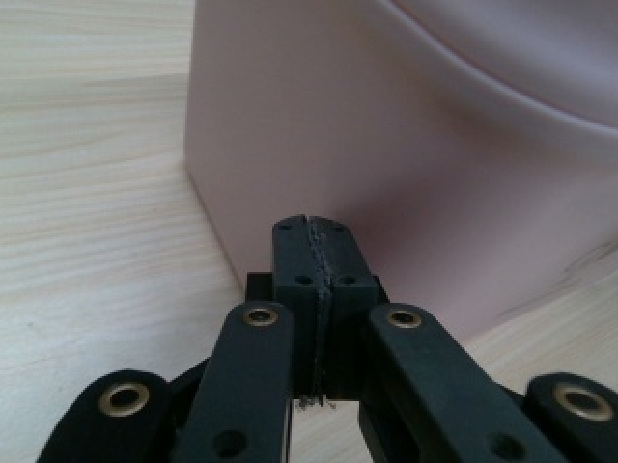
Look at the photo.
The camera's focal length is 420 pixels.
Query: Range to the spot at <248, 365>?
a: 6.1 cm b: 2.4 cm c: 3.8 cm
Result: a
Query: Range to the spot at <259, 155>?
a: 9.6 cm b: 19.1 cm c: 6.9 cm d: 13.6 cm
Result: d
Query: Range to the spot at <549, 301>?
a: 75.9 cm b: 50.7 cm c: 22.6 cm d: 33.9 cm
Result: c
